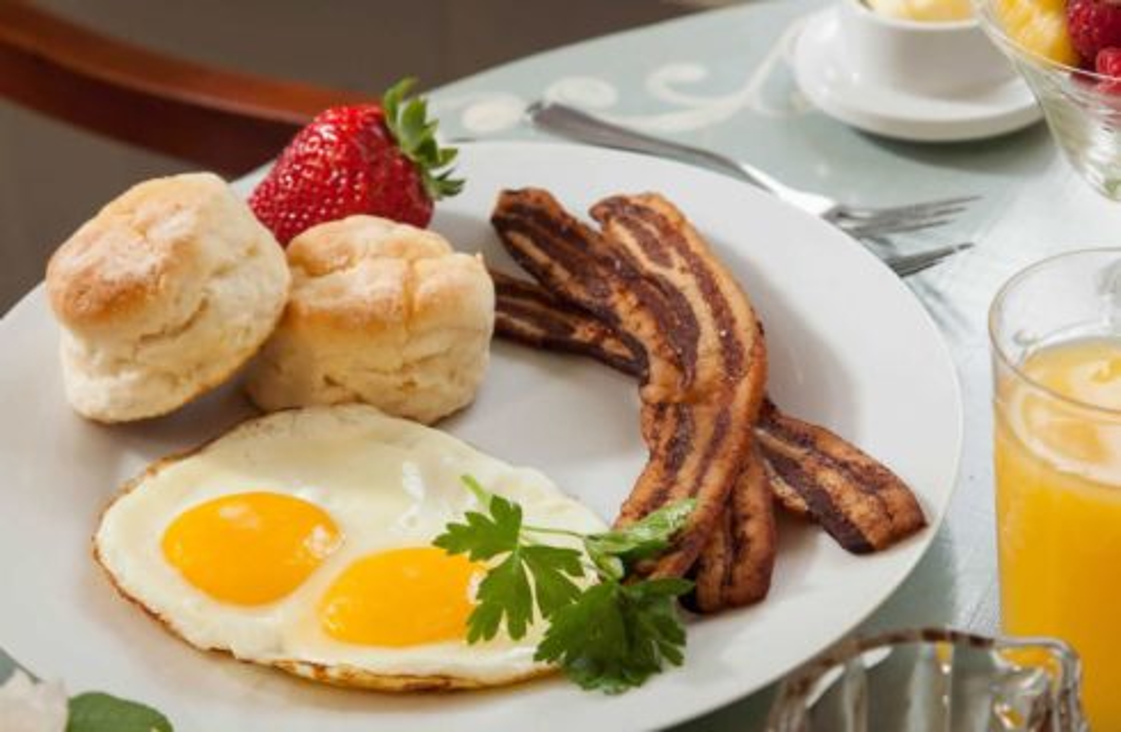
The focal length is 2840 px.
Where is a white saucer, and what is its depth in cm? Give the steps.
Position in the image: (902, 104)
Opposite edges: (794, 67), (1037, 120)
Size in the image = √((1037 - 794)² + (120 - 67)²) = 249 px
Physical size ≈ 8.8 cm
Distance from the camera = focal length × physical size / size in the image = 2840 × 8.8 / 249 = 100.4 cm
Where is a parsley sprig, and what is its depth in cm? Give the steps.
Position in the image: (575, 591)
Opposite edges: (442, 534), (685, 639)
Size in the image = √((685 - 442)² + (639 - 534)²) = 265 px
Physical size ≈ 6.9 cm
Distance from the camera = focal length × physical size / size in the image = 2840 × 6.9 / 265 = 73.9 cm
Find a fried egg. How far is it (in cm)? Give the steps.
Position in the image: (323, 547)
Opposite edges: (99, 529), (598, 529)
Size in the image = 598 - 99 = 499 px
Physical size ≈ 13.7 cm
Distance from the camera = focal length × physical size / size in the image = 2840 × 13.7 / 499 = 78.0 cm
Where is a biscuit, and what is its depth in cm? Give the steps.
Position in the image: (163, 296)
Opposite edges: (72, 403), (245, 204)
Size in the image = √((245 - 72)² + (403 - 204)²) = 264 px
Physical size ≈ 7.7 cm
Distance from the camera = focal length × physical size / size in the image = 2840 × 7.7 / 264 = 82.8 cm
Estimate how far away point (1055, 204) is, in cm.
97.3
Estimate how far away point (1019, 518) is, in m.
0.73
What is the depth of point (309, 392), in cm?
84.8
